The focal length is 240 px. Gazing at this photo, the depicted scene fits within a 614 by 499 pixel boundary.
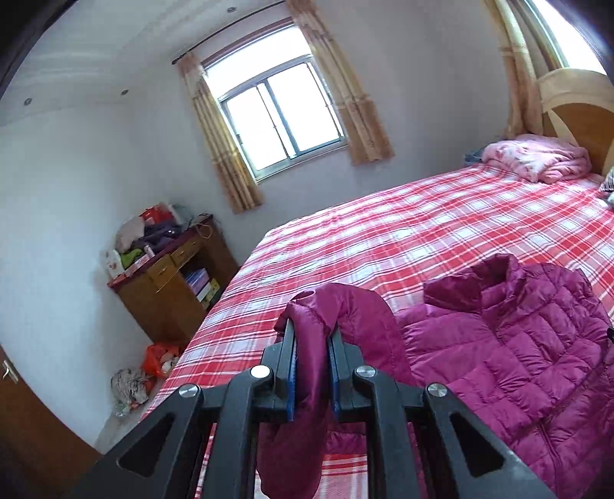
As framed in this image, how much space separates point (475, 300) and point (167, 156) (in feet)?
9.170

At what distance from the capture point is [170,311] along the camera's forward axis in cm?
148.7

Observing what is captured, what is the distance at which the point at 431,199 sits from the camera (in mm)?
888

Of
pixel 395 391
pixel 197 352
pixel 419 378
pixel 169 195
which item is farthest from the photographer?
pixel 169 195

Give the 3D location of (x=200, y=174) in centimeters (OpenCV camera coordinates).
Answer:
(-110.6, -93.5, 212.2)

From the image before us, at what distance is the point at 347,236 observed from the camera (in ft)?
2.915

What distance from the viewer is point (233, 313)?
69.7 centimetres

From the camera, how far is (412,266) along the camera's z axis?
55.6cm

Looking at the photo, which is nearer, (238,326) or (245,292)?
(238,326)

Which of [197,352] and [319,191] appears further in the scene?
[319,191]

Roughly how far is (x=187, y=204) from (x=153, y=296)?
1.245 m

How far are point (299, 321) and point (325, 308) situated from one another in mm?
15

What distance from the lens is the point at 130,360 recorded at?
1.451 metres

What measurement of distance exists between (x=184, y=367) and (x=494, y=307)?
2.398ft

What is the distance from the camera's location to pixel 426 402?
0.199 ft

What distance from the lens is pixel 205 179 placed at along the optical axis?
2.148 metres

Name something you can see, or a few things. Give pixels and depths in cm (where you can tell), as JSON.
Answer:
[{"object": "cluttered wooden desk", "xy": [172, 276], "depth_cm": 159.9}, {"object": "magenta quilted puffer jacket", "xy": [529, 345]}, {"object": "floor", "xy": [131, 419]}]

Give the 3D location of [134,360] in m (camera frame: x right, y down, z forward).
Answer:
(-1.482, 0.804, 1.487)
